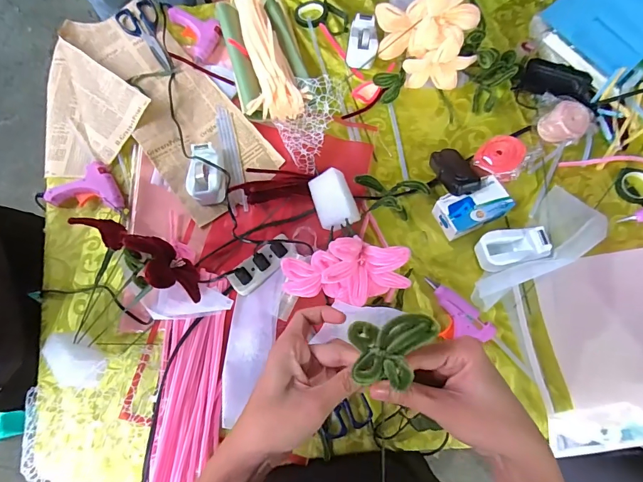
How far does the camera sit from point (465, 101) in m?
0.707

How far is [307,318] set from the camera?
325 mm

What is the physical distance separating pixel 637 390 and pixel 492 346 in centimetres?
19.6

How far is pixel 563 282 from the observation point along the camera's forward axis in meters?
0.579

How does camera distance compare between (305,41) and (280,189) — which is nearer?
(280,189)

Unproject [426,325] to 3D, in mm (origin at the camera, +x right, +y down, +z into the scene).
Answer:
(78, 62, 285)

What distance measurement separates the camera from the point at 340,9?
0.789 metres

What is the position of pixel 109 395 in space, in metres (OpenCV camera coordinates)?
(-0.307, 0.224, 0.549)

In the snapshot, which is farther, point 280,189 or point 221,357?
point 280,189

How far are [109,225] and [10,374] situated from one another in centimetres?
25.5

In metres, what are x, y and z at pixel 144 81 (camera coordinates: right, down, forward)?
(-0.329, -0.296, 0.713)

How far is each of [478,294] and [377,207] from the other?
20.3 centimetres

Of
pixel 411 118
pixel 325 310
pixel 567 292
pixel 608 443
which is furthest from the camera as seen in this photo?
pixel 411 118

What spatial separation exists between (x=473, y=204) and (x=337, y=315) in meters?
0.378

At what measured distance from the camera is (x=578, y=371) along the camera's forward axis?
0.548 m

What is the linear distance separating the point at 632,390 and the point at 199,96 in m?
0.827

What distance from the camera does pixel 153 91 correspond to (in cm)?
70.6

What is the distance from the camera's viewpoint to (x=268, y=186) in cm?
61.7

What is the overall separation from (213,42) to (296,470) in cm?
75.0

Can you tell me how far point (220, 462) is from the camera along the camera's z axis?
0.909 feet

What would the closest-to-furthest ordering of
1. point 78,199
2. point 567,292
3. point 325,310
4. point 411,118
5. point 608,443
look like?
point 325,310 → point 608,443 → point 567,292 → point 78,199 → point 411,118

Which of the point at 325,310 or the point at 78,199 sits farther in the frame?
the point at 78,199

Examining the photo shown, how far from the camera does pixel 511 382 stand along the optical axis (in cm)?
55.9
